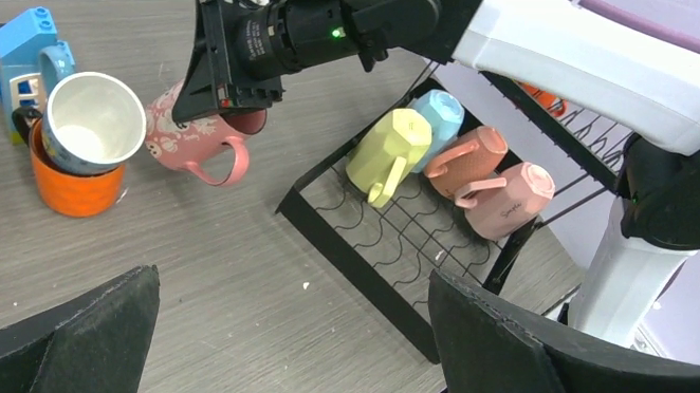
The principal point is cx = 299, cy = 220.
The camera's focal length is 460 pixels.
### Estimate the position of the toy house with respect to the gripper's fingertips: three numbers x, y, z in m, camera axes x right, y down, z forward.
(-0.255, -0.183, 0.259)

